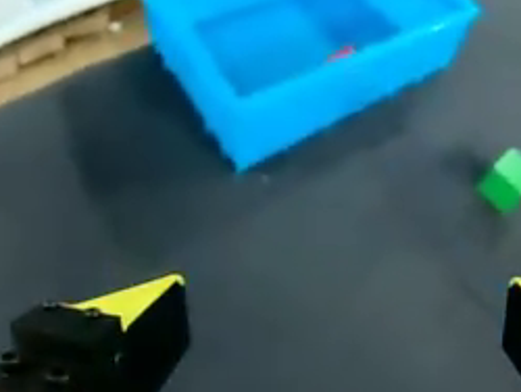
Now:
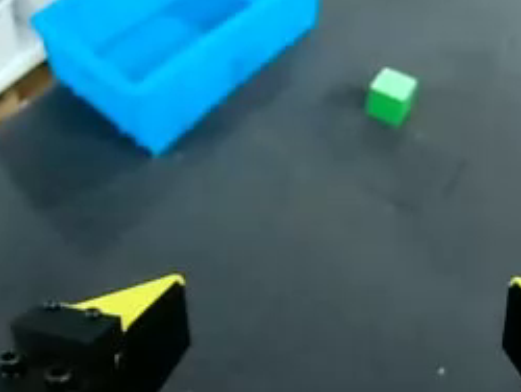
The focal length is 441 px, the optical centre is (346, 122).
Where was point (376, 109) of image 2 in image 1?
[490, 190]
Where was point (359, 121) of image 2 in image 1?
[469, 200]
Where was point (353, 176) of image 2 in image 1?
[445, 261]
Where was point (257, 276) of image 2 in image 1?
[313, 346]
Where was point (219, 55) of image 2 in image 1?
[343, 83]
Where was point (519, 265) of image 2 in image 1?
out of view
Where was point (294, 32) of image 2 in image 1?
[425, 71]
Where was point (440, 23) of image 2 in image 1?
out of view
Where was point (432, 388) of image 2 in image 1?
out of view
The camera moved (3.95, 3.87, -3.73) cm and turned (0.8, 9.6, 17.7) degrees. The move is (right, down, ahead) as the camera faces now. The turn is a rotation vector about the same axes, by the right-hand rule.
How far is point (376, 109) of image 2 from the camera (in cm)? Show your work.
Match in image 1: (490, 190)
Lens distortion: too large to triangulate
Depth ≈ 35.9 cm
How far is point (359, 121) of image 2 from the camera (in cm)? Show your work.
Match in image 1: (469, 200)
Lens distortion: too large to triangulate
Depth ≈ 35.9 cm
